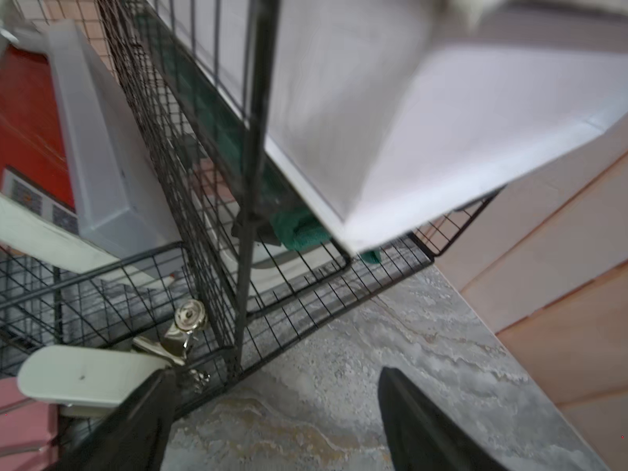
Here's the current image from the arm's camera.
- I'm trying to tell which is farther from the camera, pixel 55,212 or pixel 481,411.
- Pixel 481,411
- I'm trying to tell which is farther from the camera, pixel 330,386 or pixel 151,243.
- Pixel 330,386
- I'm trying to tell which is farther from the camera, pixel 491,384 or pixel 48,404.
- Pixel 491,384
- what is distance of pixel 440,367 to the camera
- Roughly 221 millimetres
